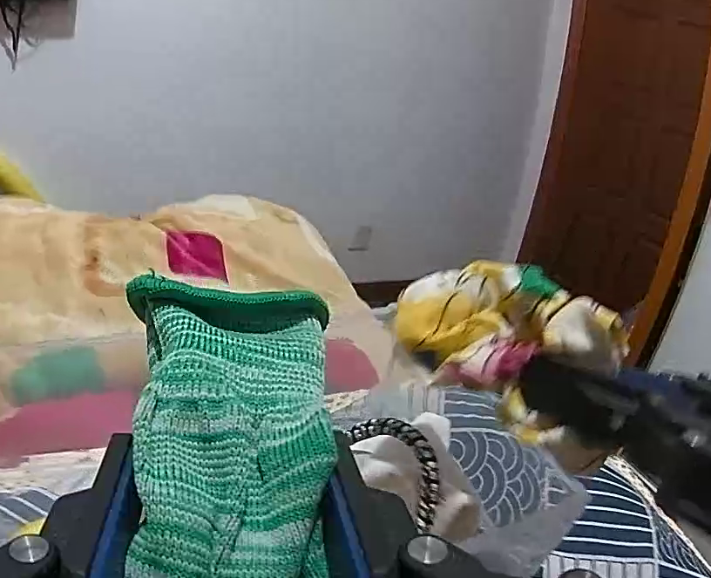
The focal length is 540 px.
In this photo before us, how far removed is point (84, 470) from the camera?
9.77 inches

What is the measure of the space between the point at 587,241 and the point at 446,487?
2.186 meters

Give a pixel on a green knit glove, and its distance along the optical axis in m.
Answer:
[231,448], 0.102 m

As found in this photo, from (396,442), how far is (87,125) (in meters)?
1.372

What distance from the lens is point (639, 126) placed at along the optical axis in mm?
1855

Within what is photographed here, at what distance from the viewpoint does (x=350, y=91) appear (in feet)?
5.542

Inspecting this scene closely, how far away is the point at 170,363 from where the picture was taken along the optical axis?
0.368ft

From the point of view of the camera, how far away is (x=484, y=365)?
6.73 inches

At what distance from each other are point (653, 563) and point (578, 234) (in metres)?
2.111

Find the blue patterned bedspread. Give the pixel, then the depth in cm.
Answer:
(623, 535), 26.8 cm

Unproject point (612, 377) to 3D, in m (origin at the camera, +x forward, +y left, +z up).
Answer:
(0.152, -0.081, -0.025)

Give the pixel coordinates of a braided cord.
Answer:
[427, 474]

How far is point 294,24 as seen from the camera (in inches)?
57.87

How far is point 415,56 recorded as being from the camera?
5.810 ft

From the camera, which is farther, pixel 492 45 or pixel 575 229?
pixel 575 229

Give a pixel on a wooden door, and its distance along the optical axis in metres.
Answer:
(640,82), 1.816 metres

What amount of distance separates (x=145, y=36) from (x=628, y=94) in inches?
70.40

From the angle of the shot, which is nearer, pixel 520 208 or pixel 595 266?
pixel 595 266

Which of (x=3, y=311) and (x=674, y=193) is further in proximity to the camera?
(x=674, y=193)

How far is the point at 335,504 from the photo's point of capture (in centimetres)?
9.5

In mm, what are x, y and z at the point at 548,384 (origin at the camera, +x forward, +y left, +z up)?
(158, -61, -28)
